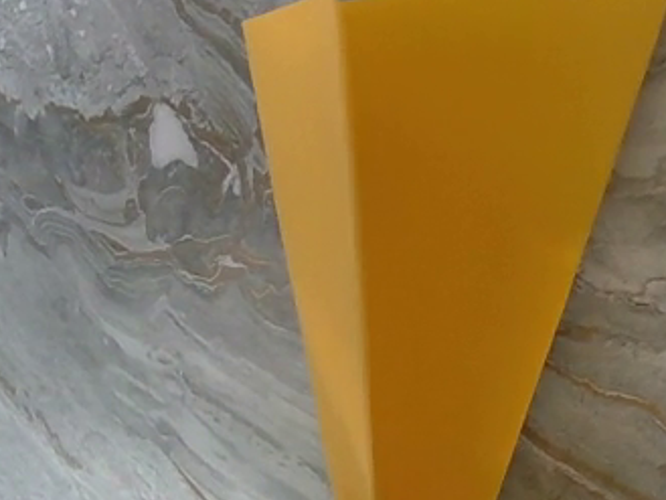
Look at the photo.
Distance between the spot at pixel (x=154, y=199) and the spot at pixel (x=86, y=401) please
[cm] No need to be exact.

Looks like 11 cm.

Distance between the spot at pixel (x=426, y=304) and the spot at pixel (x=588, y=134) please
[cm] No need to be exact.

Looks like 4 cm.

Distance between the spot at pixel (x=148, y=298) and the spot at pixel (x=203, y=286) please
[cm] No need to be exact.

Looks like 3 cm.

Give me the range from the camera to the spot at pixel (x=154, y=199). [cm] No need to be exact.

It's 23 cm away.

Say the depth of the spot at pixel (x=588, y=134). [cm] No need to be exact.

12 cm, roughly.

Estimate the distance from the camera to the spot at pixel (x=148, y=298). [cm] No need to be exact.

Maybe 24 cm.

